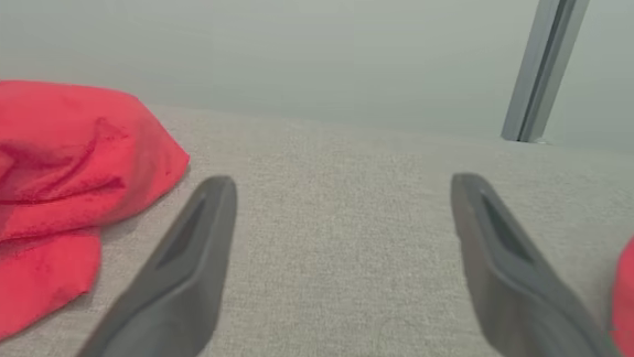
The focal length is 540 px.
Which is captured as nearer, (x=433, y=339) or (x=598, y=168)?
(x=433, y=339)

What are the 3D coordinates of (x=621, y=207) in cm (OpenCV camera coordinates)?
(22.7, 2.2, 39.0)

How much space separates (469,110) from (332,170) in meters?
0.438

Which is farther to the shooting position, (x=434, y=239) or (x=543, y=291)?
(x=434, y=239)

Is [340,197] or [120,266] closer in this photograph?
[120,266]

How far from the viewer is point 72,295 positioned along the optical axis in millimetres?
259

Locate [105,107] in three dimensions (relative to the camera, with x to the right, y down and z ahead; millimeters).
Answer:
(-123, -42, 322)

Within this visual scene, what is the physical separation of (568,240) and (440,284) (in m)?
0.106

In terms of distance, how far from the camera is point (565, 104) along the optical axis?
2.545 ft

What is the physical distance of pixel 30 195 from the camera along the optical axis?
27.9cm

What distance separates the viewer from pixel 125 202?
0.302m

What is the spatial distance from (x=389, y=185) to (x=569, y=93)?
20.25 inches

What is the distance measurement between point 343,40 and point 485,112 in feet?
0.771

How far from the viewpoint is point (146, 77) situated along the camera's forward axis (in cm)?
74.6

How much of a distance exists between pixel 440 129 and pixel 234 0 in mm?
339

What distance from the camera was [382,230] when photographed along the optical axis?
33.3 cm

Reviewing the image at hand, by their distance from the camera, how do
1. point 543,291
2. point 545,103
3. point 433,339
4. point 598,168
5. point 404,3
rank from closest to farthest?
point 543,291 < point 433,339 < point 598,168 < point 404,3 < point 545,103

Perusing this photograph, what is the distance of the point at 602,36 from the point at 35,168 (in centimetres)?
72.4

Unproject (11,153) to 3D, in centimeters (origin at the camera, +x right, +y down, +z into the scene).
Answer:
(-14.5, -1.2, 26.6)

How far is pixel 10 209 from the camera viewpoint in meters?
0.273

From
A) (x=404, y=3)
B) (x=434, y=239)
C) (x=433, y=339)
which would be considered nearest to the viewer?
(x=433, y=339)

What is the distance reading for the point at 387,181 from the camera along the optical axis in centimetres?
39.0

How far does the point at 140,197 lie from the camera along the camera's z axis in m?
0.319
